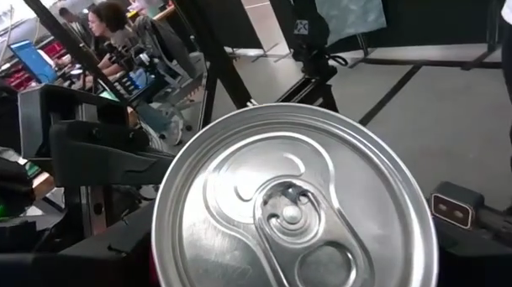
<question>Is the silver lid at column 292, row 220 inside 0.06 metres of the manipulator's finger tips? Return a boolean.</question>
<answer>true</answer>
